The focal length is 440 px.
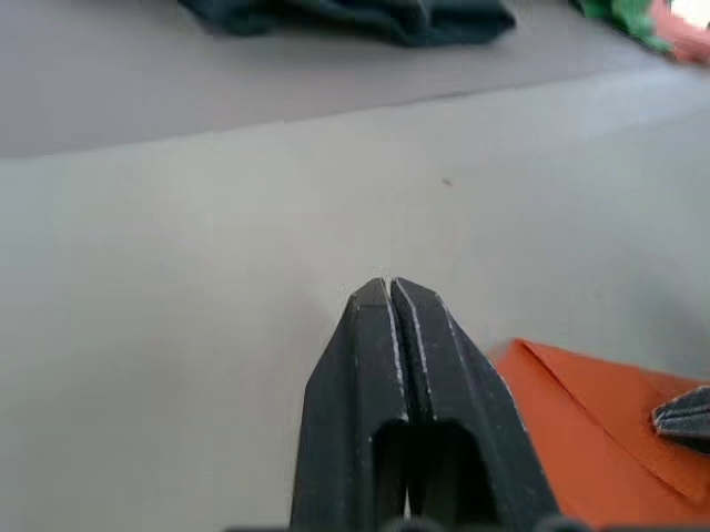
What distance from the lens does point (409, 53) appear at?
28.4cm

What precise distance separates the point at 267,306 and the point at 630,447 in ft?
0.41

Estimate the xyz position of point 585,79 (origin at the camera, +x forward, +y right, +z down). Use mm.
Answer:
(329, 175, -142)

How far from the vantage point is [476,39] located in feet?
1.07

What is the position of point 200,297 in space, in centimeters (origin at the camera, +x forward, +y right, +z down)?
(13.6, -4.8, 1.0)

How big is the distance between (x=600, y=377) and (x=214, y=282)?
135 millimetres

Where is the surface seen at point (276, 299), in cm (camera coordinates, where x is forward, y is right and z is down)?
(14.0, -2.5, 1.1)

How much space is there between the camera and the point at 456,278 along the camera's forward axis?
16.4 cm

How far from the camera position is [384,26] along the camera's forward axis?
28.6cm

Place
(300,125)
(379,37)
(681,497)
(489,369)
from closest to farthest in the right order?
(489,369)
(681,497)
(300,125)
(379,37)

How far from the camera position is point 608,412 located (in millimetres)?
143

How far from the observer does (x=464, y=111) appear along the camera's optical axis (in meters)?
0.25

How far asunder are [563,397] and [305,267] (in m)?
0.10

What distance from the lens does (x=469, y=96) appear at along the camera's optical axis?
0.871ft

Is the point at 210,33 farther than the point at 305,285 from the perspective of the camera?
Yes

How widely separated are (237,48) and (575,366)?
23.0 cm

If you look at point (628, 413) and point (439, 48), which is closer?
point (628, 413)

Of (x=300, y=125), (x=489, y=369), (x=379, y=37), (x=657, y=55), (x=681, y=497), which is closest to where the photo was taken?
(x=489, y=369)

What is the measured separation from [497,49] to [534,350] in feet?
0.86

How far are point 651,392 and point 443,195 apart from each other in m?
0.11

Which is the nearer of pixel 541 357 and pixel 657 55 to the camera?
pixel 541 357

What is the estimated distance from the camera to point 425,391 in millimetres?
61

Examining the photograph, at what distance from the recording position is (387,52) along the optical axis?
27.8 cm
